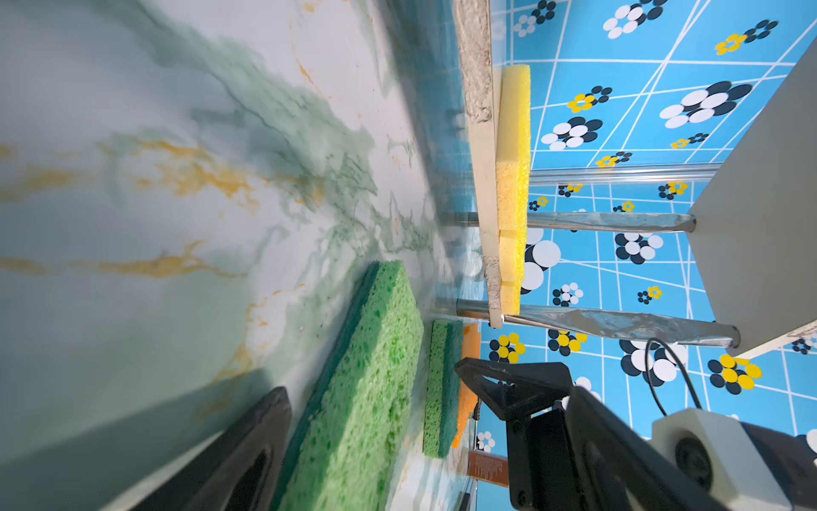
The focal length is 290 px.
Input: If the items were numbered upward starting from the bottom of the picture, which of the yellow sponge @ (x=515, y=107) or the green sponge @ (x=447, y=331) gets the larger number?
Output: the yellow sponge
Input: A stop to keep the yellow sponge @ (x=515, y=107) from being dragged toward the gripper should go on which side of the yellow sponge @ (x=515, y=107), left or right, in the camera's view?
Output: left
